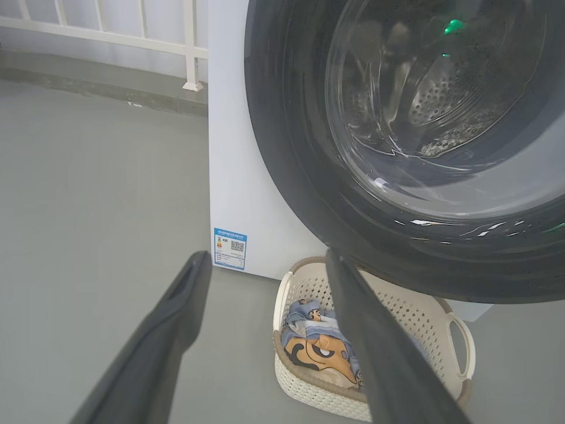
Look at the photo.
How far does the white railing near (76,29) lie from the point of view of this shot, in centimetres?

about 111.8 centimetres

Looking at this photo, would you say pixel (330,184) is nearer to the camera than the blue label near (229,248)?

yes

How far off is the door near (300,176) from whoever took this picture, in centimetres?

about 42.7 centimetres

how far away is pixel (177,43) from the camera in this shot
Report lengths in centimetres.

about 110.7 centimetres

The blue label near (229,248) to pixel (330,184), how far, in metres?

about 0.262 metres

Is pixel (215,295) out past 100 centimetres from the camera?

no

